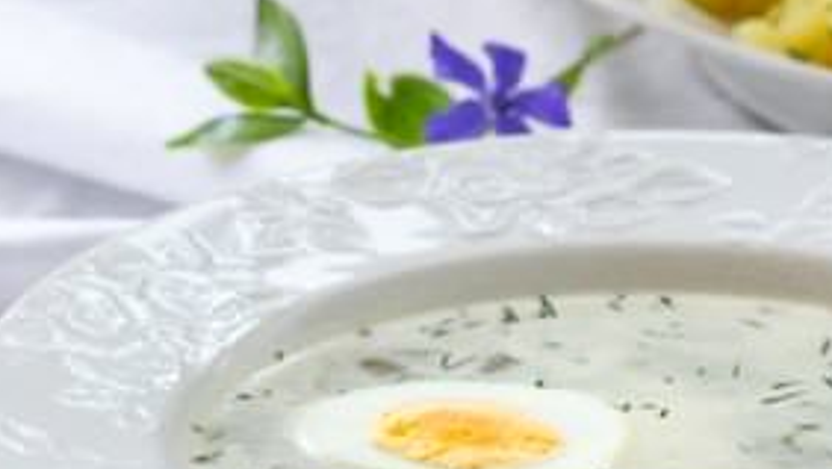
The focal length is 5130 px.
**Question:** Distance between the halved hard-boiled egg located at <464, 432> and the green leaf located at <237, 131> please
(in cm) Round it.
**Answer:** 23 cm.

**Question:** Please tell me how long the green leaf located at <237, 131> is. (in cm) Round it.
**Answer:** 3 cm.

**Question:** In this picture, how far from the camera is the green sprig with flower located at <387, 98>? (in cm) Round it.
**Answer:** 105 cm.

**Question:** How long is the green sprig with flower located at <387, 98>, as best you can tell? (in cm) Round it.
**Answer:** 10 cm.

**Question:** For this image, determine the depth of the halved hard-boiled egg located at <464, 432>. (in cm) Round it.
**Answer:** 84 cm.

